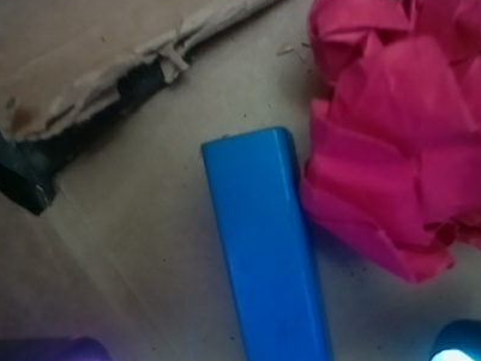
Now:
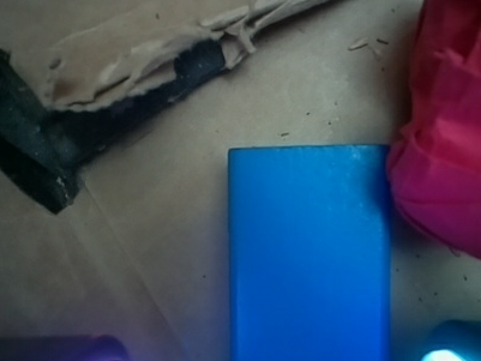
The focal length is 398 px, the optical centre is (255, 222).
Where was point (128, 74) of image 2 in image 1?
[74, 104]
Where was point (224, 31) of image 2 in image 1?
[157, 54]
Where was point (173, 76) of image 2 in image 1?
[117, 97]
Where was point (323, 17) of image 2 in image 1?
[252, 26]
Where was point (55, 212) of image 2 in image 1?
[37, 214]
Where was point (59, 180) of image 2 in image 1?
[38, 186]
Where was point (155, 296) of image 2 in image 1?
[127, 280]
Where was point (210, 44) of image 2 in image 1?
[147, 66]
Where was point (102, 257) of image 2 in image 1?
[80, 249]
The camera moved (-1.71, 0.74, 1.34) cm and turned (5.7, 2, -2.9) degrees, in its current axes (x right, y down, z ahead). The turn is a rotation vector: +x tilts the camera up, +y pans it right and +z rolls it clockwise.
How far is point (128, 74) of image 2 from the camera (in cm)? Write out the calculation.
Match in image 1: (74, 104)
Lens distortion: small
Corrected for the turn = (74, 104) rotated by (-5.7, -2, 2.9) degrees = (67, 135)
Disparity in x = 67 - 128 = -61 px
Pixels from centre = 67 - 255 = -188 px
Depth = (focal length * move right - pixels from centre * move ahead) / disparity = (398 * (-1.71) - (-188) * 1.34) / (-61) = (-680.58 - (-251.92)) / (-61) = -428.66 / (-61) = 7.0 cm
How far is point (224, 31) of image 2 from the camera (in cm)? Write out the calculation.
Match in image 1: (157, 54)
Lens distortion: small
Corrected for the turn = (157, 54) rotated by (-5.7, -2, 2.9) degrees = (153, 93)
Disparity in x = 153 - 224 = -71 px
Pixels from centre = 153 - 255 = -102 px
Depth = (focal length * move right - pixels from centre * move ahead) / disparity = (398 * (-1.71) - (-102) * 1.34) / (-71) = (-680.58 - (-136.68)) / (-71) = -543.9 / (-71) = 7.7 cm
